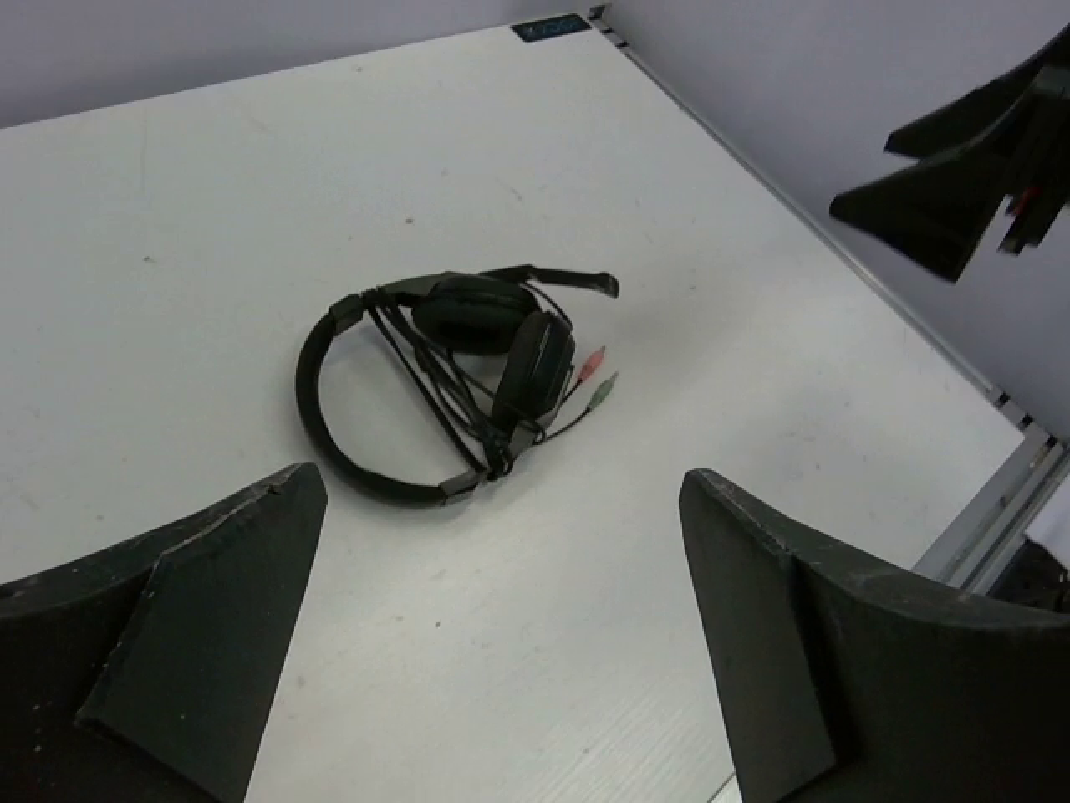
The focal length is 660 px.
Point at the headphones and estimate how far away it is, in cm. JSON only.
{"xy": [489, 313], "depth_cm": 46.1}
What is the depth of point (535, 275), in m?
0.483
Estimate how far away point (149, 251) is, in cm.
49.1
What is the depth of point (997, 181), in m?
0.300
